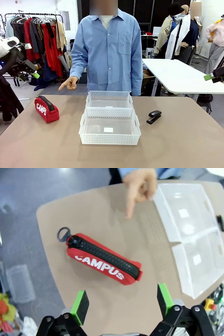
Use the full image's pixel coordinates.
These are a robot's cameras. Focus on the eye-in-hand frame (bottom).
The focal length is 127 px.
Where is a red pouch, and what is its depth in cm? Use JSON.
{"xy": [103, 260], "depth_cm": 29.2}
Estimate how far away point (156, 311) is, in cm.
42.9
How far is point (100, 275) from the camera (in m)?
0.393
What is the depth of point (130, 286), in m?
0.411
